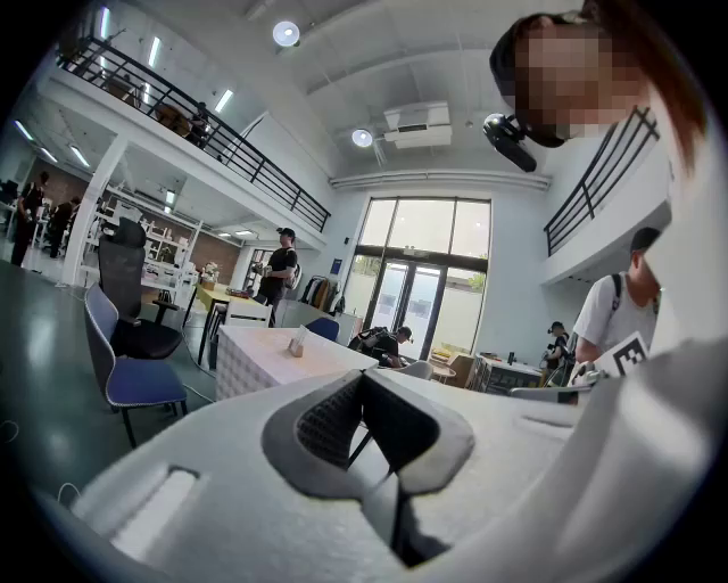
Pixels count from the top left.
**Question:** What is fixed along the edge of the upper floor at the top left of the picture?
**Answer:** It is a black metal railing.

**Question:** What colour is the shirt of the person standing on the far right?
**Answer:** White.

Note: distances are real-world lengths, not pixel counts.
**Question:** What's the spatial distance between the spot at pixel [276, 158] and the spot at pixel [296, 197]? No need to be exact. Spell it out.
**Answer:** one hundred fourteen centimetres

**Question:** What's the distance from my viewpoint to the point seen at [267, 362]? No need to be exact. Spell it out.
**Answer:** sixty-one centimetres

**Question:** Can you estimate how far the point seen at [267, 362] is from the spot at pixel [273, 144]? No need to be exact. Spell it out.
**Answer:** five hundred five centimetres

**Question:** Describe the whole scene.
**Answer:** This is a wide, fisheye view of a bright, high-ceilinged workspace with an upper level and tall glass doors at the back. Several people are standing or working around tables and chairs. The dark jaws of a gripper are in the foreground, and someone's blurred-out face is at the top right.

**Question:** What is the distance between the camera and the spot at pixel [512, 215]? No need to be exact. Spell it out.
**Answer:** three hundred sixteen centimetres

